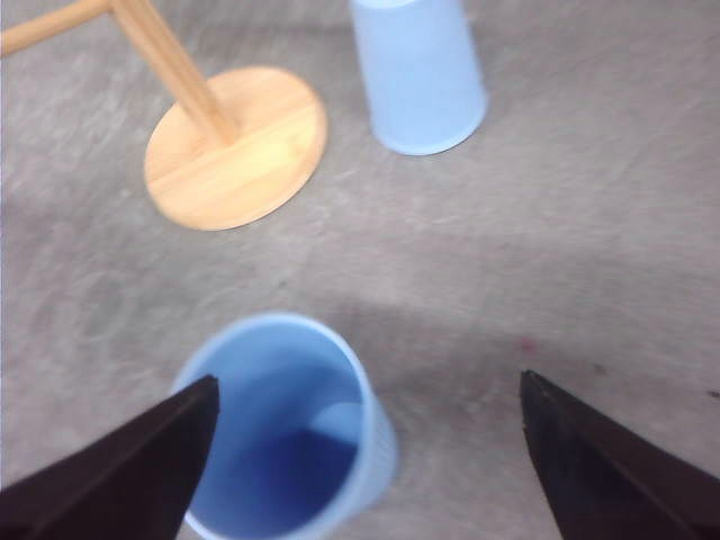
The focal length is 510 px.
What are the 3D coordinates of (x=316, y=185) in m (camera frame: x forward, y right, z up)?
(0.367, -0.038, 0.060)

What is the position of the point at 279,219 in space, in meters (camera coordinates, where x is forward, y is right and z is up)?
(0.362, -0.064, 0.035)

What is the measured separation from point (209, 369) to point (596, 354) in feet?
0.64

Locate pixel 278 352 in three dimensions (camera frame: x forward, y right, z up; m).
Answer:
(0.226, -0.041, -0.037)

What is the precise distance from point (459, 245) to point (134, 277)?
0.23 meters

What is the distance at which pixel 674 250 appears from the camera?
0.932ft

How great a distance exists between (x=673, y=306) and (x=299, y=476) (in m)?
0.22

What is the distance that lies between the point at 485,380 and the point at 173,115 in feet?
1.06

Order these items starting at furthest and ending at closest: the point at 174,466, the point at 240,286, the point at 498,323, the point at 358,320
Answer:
the point at 240,286
the point at 358,320
the point at 498,323
the point at 174,466

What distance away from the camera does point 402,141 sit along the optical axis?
35.0 cm

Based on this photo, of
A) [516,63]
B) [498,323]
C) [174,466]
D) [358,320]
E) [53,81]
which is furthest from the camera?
[53,81]

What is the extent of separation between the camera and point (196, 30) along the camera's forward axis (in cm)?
48.5

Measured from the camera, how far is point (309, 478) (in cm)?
27.9

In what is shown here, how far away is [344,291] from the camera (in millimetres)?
324

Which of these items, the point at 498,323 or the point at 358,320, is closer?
the point at 498,323

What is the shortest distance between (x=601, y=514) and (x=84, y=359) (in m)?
0.35

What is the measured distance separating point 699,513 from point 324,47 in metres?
0.43

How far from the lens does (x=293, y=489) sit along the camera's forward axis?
264 mm

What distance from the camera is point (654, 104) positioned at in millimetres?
327

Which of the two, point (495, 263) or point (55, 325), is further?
point (55, 325)

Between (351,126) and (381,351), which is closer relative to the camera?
(381,351)

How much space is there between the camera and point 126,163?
42.7cm

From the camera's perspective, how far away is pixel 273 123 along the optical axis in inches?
15.25
